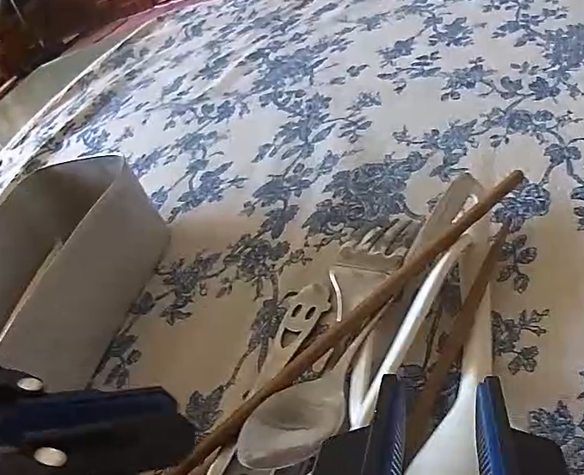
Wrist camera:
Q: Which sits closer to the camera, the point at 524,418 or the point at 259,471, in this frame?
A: The point at 524,418, by the look of it.
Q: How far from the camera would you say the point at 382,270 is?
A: The camera is 208 millimetres from the point at 382,270.
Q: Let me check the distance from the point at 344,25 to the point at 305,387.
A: Looks like 379 millimetres.
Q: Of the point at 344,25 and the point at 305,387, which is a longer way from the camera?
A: The point at 344,25 is the more distant one.
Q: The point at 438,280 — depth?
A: Depth: 183 millimetres.
